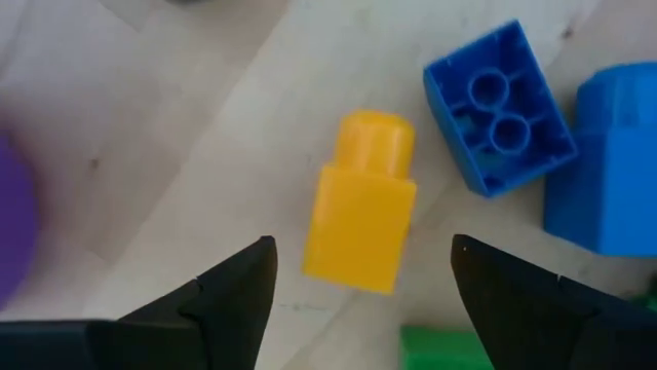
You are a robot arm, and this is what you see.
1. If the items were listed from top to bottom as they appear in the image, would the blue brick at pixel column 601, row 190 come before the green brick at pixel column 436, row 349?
Yes.
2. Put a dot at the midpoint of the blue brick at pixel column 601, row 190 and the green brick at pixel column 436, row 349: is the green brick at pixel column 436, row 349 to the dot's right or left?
Left.
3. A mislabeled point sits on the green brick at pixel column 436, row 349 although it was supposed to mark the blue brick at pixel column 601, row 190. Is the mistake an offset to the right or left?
Left.
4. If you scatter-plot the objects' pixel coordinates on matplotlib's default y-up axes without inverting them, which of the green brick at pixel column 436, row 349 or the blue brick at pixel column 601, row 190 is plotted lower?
The blue brick.
